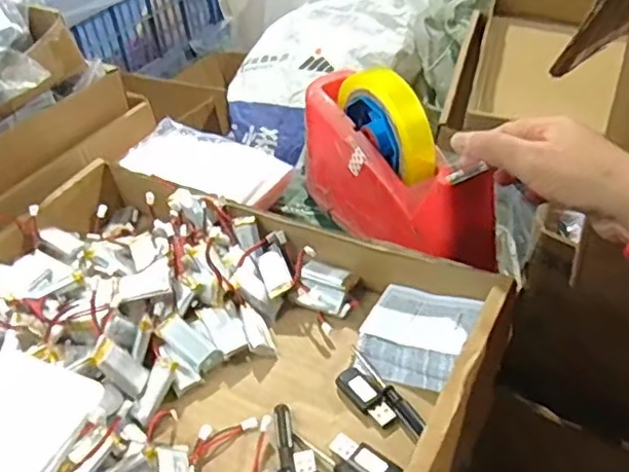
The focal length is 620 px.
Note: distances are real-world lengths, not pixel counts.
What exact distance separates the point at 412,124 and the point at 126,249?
242 mm

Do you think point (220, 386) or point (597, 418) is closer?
point (220, 386)

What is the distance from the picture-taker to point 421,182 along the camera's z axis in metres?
0.453

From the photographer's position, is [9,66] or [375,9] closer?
[9,66]

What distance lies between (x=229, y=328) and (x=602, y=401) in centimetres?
58.3

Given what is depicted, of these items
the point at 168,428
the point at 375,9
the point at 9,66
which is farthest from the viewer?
the point at 375,9

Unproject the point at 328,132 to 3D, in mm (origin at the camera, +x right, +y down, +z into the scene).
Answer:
(11, -85, 501)

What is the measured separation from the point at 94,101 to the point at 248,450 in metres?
0.360

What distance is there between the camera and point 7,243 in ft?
1.604

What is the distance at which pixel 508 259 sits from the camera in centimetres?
82.8

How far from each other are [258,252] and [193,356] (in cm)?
10.1

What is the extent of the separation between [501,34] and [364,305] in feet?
2.670

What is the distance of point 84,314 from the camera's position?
0.415 metres

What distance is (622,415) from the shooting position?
31.56 inches

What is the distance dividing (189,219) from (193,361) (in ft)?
0.402

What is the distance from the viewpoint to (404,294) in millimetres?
446

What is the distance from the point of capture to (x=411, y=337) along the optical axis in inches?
16.18

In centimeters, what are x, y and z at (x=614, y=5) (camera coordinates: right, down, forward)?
(24.0, -18.5, 49.5)

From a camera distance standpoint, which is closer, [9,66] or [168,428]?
[168,428]

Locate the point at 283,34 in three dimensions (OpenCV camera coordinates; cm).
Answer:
(-6.8, -43.6, 132.1)

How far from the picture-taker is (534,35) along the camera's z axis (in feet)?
3.606

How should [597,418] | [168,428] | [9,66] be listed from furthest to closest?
[597,418] → [9,66] → [168,428]

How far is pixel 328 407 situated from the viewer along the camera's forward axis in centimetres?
40.4
